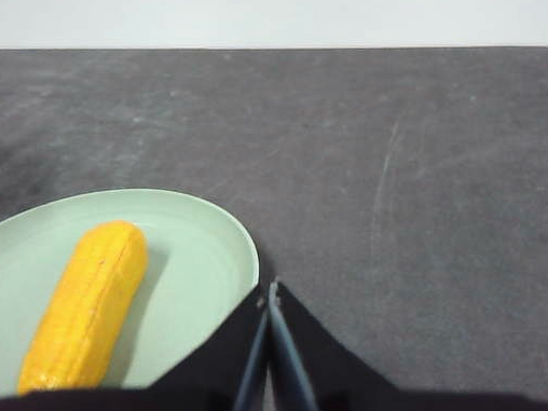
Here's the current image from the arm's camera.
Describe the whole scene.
A yellow-orange, corn-shaped object lies on a round pale-green plate at the left of the view. The plate sits on a dark grey surface with a few light scuffs, and a white strip runs along the top. The dark gripper fingers reach in from the bottom edge, and the right side of the surface is clear.
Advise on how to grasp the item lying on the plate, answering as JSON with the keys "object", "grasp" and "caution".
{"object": "yellow-orange corn", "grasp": "close the fingers across its narrow width, near the middle of its length", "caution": "come in from above and avoid pushing on the plate's rim"}
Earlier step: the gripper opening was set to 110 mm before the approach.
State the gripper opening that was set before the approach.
The gripper opening was set to 110 mm.
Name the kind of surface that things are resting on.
A dark grey, lightly scuffed flat surface
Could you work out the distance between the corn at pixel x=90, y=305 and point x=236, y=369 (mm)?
187 millimetres
